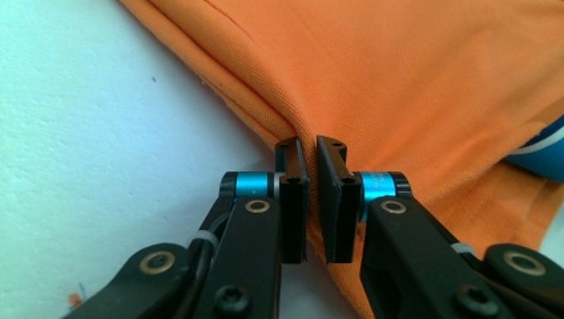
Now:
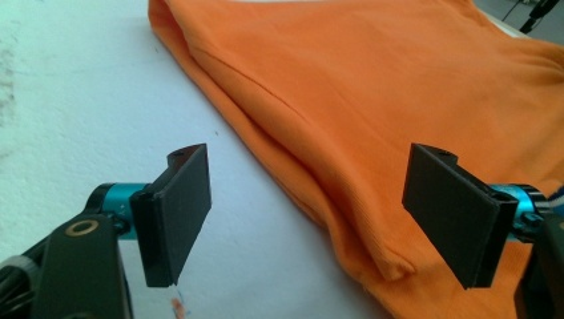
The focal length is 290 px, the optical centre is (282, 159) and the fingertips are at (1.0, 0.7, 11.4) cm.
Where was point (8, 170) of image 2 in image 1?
out of view
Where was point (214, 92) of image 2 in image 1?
[149, 14]
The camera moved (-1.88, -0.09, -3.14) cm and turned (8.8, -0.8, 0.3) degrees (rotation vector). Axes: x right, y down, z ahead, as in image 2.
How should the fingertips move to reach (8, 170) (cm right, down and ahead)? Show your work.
Match in image 1: out of view, so can't triangulate
Depth ~ 12.5 cm
Right of the camera = (x - centre x) * depth / focal length = (8 - 282) * 12.5 / 290 = -11.8 cm
Down from the camera = (y - centre y) * depth / focal length = (170 - 159) * 12.5 / 290 = 0.5 cm
From the fingertips = (right, down, depth) - fingertips = (-11.8, 0.5, 12.5) - (1.0, 0.7, 11.4) = (-12.8, -0.2, 1.1) cm
Would closing now pinch that exact spot? no
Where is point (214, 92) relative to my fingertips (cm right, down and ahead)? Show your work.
Match in image 1: (149, 14)
Lens distortion: small
Without the rotation = (149, 14) rotated by (-8.8, 0.8, -0.3) degrees = (161, 67)
Shift in x = 161 - 214 = -53 px
Pixels from centre = 161 - 282 = -121 px
Depth = (focal length * move right - pixels from centre * move ahead) / shift = (290 * (-1.88) - (-121) * (-3.14)) / (-53) = (-545.2 - 379.94) / (-53) = -925.14 / (-53) = 17.5 cm
Right of the camera = (x - centre x) * depth / focal length = (214 - 282) * 17.5 / 290 = -4.1 cm
Down from the camera = (y - centre y) * depth / focal length = (92 - 159) * 17.5 / 290 = -4.0 cm
From the fingertips = (right, down, depth) - fingertips = (-4.1, -4.0, 17.5) - (1.0, 0.7, 11.4) = (-5.1, -4.7, 6.1) cm
Would closing now pinch that exact spot? no
